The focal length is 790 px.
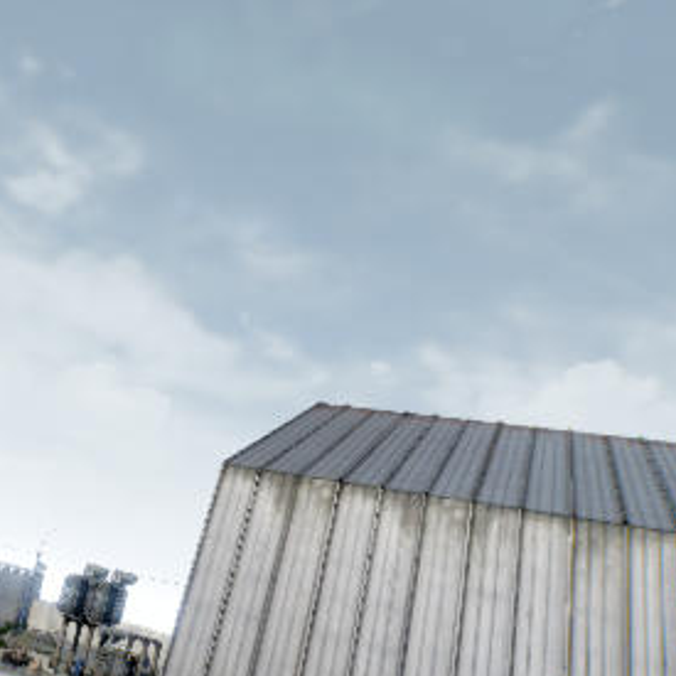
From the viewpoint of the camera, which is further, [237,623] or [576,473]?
[576,473]

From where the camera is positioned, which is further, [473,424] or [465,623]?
[473,424]

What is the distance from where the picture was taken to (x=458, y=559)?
1036 inches

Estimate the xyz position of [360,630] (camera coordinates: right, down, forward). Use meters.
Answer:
(0.40, 9.00, 25.42)

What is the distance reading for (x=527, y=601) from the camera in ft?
83.2

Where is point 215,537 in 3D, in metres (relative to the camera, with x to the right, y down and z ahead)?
(-4.51, 7.03, 27.77)

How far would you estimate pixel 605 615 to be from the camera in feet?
81.7

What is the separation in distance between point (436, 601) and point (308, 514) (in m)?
4.87

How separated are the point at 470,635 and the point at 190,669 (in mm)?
8671

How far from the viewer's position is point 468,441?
35.7 metres

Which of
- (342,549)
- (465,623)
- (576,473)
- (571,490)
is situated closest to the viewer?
(465,623)

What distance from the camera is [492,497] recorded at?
2793cm

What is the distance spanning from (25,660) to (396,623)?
39568 millimetres

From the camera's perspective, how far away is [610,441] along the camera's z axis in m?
37.6

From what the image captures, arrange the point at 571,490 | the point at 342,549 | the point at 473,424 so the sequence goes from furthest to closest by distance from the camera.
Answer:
the point at 473,424 > the point at 571,490 > the point at 342,549

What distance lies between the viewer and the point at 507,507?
27.1m

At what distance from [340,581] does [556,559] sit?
6.50 meters

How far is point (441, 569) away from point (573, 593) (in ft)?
12.1

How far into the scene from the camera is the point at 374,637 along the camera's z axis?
25253 millimetres

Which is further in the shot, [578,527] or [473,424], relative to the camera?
[473,424]

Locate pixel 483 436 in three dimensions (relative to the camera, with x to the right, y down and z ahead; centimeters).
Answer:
(588, 428, 3685)

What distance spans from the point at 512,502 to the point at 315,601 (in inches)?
281

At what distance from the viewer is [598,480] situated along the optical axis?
31.1m
